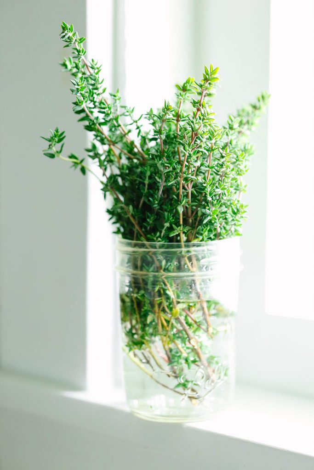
**I need the actual distance from the glass mason jar at pixel column 178, row 326 to the fresh herb bunch at pixel column 167, row 206, not the on-screen one. Use cm. Just the number.**
8.0

**How far away from the viewer does the surface at column 256, row 392 sit, in cm? Just the number.**
65.5

**Camera distance of the fresh herb bunch at pixel column 167, row 206, in cm? Just the number.**
54.0

**Please give distance of the surface at column 34, row 295 from the surface at column 256, row 392. Use cm. Just the number.**
18.6

